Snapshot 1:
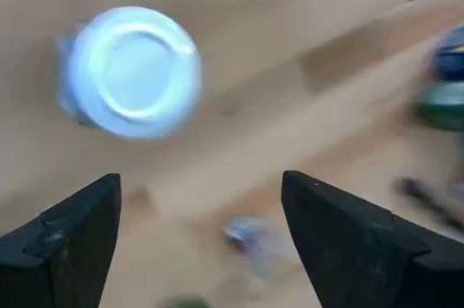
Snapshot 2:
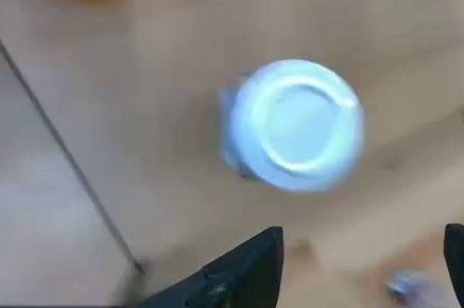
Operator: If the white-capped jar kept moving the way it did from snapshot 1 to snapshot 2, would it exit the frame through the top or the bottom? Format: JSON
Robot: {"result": "the bottom"}
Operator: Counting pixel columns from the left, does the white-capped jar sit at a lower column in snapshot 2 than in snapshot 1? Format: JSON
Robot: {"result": "no"}
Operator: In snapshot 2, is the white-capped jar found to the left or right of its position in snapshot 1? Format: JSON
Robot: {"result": "right"}
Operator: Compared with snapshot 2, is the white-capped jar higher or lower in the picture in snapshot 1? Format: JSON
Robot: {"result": "higher"}
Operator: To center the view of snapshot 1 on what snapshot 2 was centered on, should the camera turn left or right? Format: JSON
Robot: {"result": "left"}
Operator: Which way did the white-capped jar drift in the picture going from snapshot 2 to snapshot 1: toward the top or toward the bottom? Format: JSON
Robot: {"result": "toward the top"}
